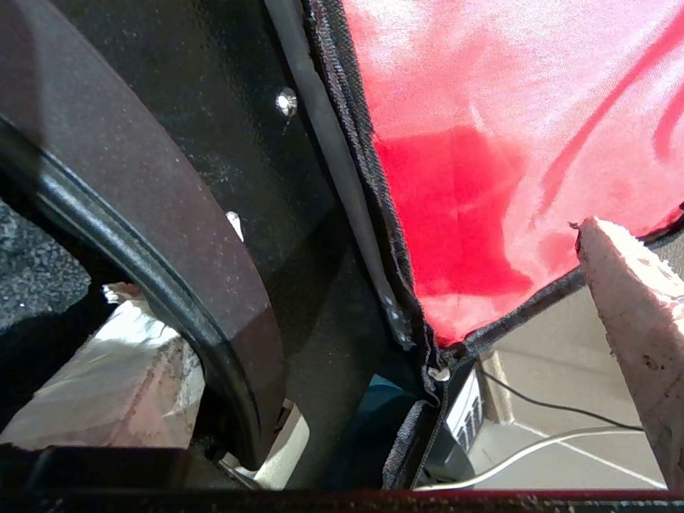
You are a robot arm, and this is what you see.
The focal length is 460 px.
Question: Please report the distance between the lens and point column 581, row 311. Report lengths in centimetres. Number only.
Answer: 45.6

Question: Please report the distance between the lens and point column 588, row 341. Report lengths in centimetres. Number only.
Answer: 48.6

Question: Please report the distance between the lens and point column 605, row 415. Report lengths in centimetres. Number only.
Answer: 58.1

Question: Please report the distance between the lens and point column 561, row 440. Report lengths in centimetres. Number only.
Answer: 63.1

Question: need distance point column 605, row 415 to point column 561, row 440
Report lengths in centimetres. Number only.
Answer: 8.1

